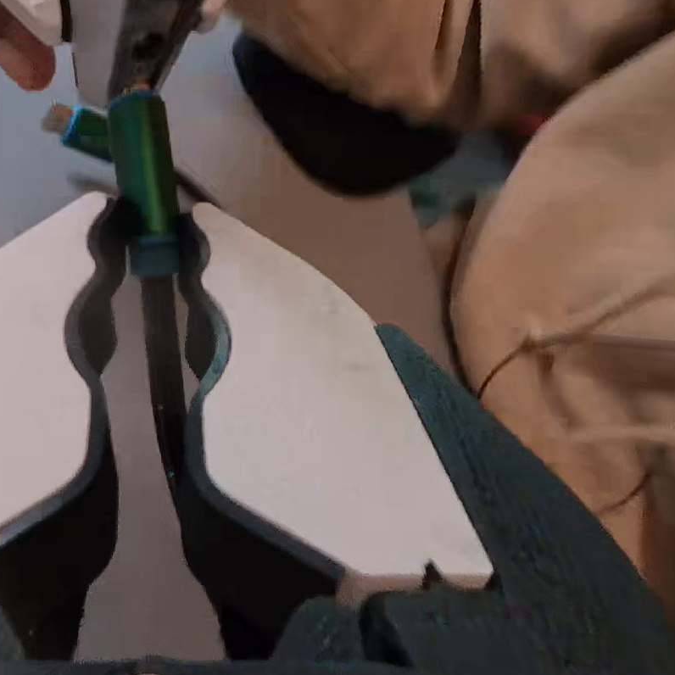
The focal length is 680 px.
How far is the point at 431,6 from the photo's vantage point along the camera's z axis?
0.358 metres

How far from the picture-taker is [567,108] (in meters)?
0.387

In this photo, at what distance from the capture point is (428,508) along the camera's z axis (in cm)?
7.8

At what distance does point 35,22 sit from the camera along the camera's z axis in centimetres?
10.0

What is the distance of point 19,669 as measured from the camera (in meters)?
0.051

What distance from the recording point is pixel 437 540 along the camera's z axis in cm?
7.5
